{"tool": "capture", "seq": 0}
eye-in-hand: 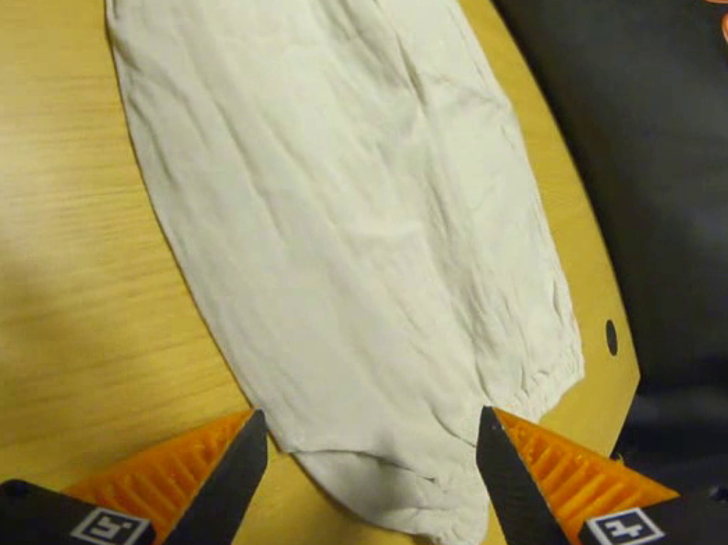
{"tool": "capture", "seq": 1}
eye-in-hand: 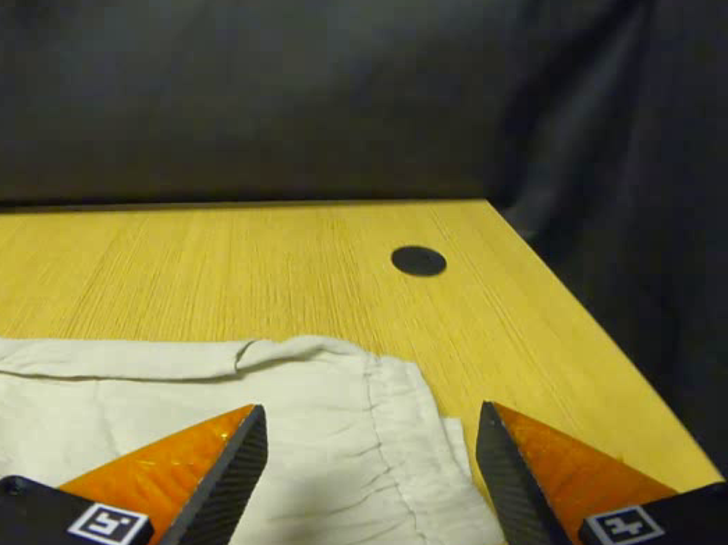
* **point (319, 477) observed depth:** 22 centimeters
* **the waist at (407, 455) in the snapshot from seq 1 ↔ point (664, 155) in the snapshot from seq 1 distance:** 53 centimeters
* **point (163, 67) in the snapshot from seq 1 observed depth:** 40 centimeters
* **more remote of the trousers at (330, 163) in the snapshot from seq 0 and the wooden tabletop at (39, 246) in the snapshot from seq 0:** the trousers
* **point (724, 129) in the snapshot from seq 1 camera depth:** 38 centimeters
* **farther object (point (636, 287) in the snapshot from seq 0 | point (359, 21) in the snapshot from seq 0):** point (636, 287) in the snapshot from seq 0
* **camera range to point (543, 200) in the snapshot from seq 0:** 49 centimeters
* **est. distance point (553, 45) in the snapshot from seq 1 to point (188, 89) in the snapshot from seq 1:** 43 centimeters
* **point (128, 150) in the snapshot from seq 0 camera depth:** 16 centimeters
